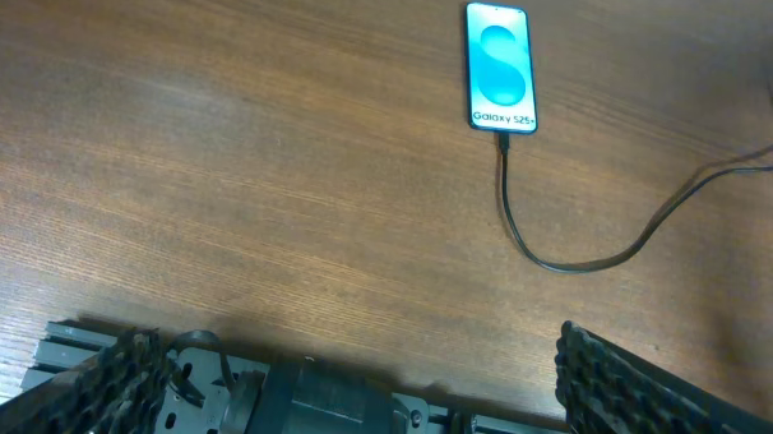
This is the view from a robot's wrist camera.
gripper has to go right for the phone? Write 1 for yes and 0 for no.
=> 1
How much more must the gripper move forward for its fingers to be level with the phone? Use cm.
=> 41.4
